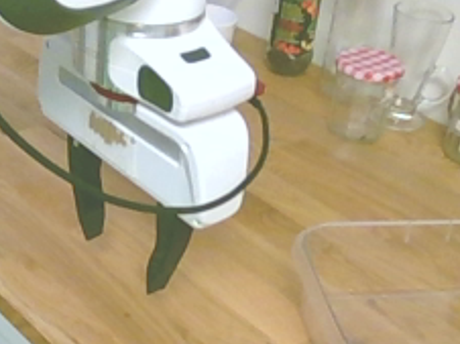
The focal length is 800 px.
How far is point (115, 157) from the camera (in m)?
0.579
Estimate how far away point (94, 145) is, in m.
0.593
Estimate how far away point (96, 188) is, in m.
0.645
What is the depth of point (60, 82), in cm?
59.7
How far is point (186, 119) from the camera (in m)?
0.484
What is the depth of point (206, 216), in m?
0.526
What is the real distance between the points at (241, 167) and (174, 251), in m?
0.102
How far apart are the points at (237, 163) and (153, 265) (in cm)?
12.4
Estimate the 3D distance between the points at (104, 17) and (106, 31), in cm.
6.3
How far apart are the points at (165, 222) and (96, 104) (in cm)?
9.8
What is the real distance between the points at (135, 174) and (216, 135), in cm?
8.8
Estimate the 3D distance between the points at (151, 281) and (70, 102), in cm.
14.9
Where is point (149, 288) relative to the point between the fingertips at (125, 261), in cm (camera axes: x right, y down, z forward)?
2.2, 2.1, -3.3
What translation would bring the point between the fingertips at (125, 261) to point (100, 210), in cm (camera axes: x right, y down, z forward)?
-2.1, -4.2, 0.7
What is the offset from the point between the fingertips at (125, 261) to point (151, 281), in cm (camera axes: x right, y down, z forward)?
2.4, 1.6, -3.8
